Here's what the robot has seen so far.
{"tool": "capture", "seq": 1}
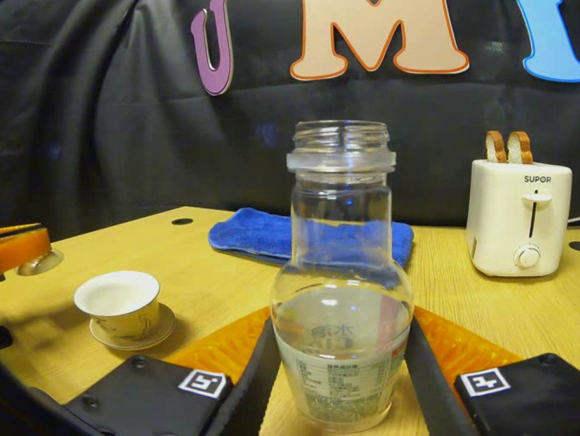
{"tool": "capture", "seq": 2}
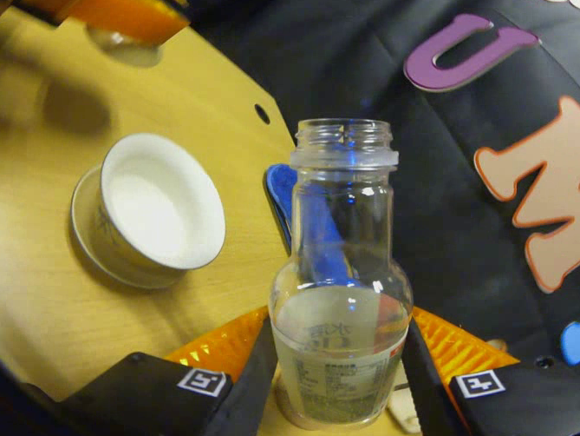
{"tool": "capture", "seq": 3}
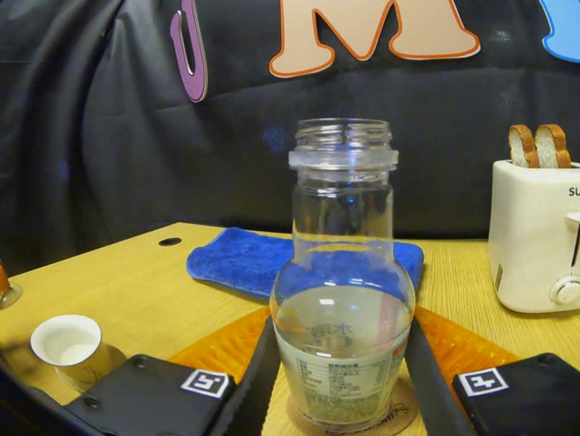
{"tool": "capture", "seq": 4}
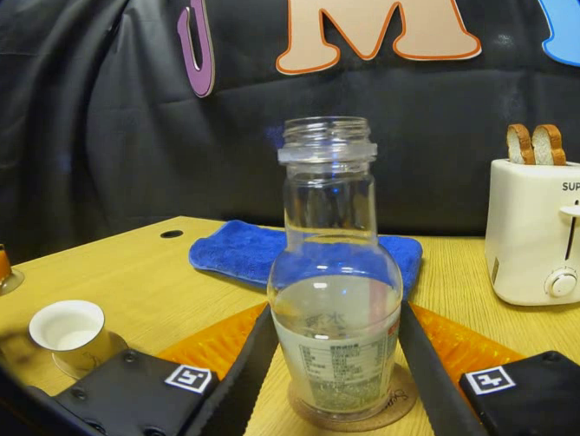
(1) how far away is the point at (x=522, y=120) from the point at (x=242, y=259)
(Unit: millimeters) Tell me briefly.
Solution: Just about 483 millimetres.
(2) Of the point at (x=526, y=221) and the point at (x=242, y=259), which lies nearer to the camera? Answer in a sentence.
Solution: The point at (x=526, y=221) is in front.
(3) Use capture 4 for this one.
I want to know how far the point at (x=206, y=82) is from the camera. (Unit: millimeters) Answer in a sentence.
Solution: I'd estimate 559 millimetres.
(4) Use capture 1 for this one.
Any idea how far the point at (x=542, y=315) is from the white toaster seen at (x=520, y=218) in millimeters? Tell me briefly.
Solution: Estimated: 135 millimetres.
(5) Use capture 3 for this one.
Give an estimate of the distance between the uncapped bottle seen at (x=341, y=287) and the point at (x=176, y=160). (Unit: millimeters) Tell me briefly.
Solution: About 720 millimetres apart.
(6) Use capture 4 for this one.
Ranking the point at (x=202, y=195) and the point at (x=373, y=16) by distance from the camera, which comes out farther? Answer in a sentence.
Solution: My answer is the point at (x=202, y=195).
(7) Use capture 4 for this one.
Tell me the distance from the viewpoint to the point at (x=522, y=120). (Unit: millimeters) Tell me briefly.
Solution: Somewhere near 289 millimetres.
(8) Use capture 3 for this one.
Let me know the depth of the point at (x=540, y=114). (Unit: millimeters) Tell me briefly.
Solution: Somewhere near 260 millimetres.
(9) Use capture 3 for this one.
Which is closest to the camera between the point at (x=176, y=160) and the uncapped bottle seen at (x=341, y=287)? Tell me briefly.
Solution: Should be the uncapped bottle seen at (x=341, y=287).
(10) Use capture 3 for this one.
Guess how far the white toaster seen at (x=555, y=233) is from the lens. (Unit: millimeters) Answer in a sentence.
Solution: It's roughly 154 millimetres from the lens.
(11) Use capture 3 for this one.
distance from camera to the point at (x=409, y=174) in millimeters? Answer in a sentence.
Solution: It's roughly 415 millimetres from the lens.
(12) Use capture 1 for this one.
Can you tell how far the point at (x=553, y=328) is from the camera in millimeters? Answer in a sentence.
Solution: That's 153 millimetres.
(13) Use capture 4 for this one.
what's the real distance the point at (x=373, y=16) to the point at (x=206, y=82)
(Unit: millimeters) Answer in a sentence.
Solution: I'd say 408 millimetres.
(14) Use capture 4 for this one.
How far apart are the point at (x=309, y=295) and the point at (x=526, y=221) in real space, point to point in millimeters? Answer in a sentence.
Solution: They're about 221 millimetres apart.
